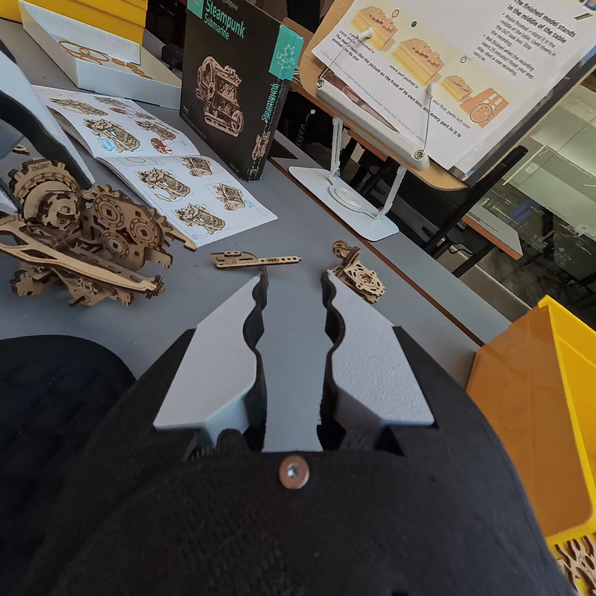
Query: Is the table @ 290,225 nearer to the point the photo was taken from than the point at 32,142?
Result: No.
Query: Find the depth of the point at 101,530. (Unit: cm) A rough figure will do. Reply in plain English.
Result: 4 cm.
Query: Between the table @ 290,225 and the point at 233,506, how far is it? (Unit: cm) A rough figure will do. Reply in plain English.
Result: 33 cm or so.
Query: From where this photo was taken, how far away is the point at 415,226? (Unit: cm) A rough figure will do. Reply in plain English.
Result: I'd estimate 127 cm.
